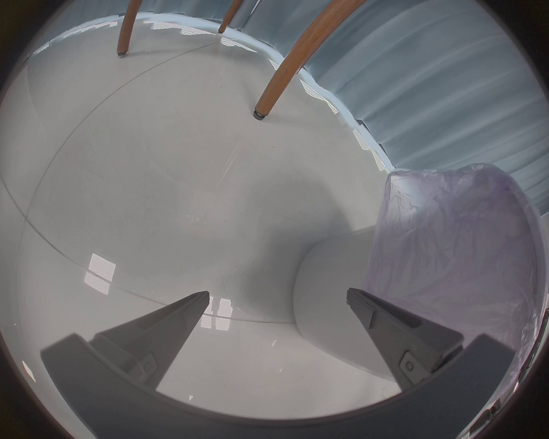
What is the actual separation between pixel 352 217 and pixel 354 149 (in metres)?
0.312

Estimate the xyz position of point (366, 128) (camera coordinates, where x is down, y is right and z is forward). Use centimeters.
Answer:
(-45.8, 46.3, 59.6)

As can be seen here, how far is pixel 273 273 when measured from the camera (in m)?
0.190

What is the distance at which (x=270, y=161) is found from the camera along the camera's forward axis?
237 mm

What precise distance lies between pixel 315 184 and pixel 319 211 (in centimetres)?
5.7

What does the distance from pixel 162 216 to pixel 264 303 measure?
0.512ft

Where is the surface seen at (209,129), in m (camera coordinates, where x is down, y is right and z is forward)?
(-0.135, -0.097, 0.191)

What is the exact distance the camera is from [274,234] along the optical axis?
0.676ft

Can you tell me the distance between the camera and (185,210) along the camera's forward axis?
0.152 m

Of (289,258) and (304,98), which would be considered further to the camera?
(304,98)

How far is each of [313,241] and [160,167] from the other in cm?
24.4

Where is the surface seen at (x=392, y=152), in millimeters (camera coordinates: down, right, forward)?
(-370, 652, 640)

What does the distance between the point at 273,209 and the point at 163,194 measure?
0.473ft

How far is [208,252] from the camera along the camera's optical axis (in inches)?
6.11

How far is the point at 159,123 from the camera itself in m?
0.150

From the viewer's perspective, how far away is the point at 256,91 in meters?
0.272

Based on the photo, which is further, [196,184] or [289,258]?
[289,258]

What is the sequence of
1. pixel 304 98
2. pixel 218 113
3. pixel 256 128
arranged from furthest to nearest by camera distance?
pixel 304 98 > pixel 256 128 > pixel 218 113

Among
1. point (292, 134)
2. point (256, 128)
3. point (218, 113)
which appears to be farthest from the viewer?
point (292, 134)

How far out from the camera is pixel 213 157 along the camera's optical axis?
18.5 centimetres

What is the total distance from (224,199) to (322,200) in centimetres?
18.5

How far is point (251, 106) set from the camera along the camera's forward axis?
0.250 metres
